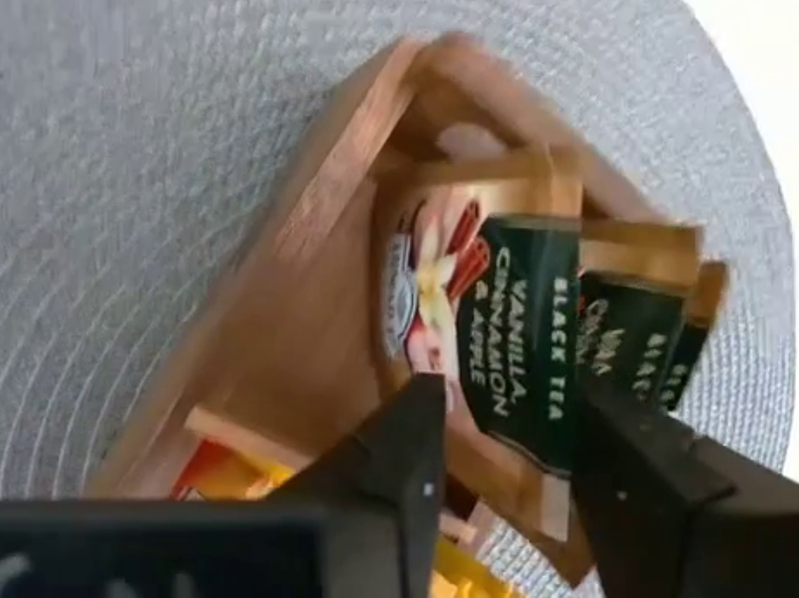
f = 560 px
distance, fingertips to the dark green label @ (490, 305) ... 1.9 centimetres
